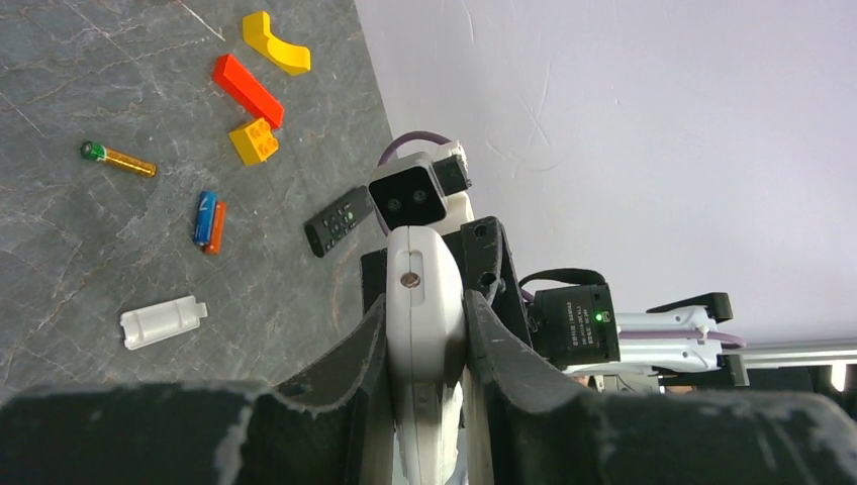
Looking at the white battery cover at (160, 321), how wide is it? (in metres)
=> 0.025
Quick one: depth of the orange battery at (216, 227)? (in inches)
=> 13.5
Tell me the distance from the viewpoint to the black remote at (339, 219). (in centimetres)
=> 51.4
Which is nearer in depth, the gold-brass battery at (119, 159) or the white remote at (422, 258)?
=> white remote
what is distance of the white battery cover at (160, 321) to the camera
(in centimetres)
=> 29.3
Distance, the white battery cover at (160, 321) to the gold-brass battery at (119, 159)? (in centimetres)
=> 10.9
